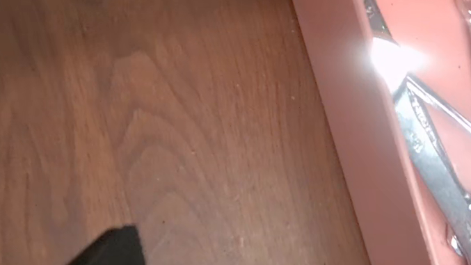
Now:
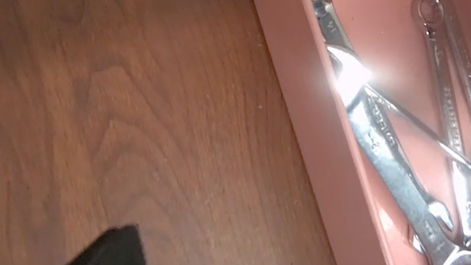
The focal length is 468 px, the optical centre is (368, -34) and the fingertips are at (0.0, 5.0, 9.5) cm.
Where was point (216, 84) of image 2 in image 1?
[246, 72]
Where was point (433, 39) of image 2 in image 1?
out of view
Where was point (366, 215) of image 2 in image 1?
[410, 215]
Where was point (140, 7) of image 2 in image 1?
out of view
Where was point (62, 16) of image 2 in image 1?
out of view
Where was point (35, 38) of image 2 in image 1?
[54, 21]
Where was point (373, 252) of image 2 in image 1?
[417, 254]
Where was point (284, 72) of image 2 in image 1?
[320, 60]
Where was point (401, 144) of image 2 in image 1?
[441, 141]
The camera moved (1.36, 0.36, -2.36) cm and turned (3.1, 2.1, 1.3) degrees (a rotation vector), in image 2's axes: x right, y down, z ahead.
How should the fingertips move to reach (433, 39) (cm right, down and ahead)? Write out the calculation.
Same point in image 1: out of view, so can't triangulate
Depth ≈ 30.6 cm
Right of the camera ≈ 4.2 cm
Down from the camera ≈ 4.5 cm
Offset = (right, down, depth) − fingertips = (4.2, 4.5, 30.6) − (0.0, 5.0, 9.5) = (4.2, -0.5, 21.1) cm
Is that point where the fingertips would close? no
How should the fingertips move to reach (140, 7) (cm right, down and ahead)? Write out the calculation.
Same point in image 1: out of view, so can't triangulate
Depth ≈ 22.9 cm
Right of the camera = (x − centre x) × depth ÷ focal length = (140 − 368) × 22.9 ÷ 468 = -11.2 cm
Down from the camera = (y − centre y) × depth ÷ focal length = (7 − (-34)) × 22.9 ÷ 468 = 2.0 cm
Offset = (right, down, depth) − fingertips = (-11.2, 2.0, 22.9) − (0.0, 5.0, 9.5) = (-11.2, -3.0, 13.4) cm
Is that point where the fingertips would close? no
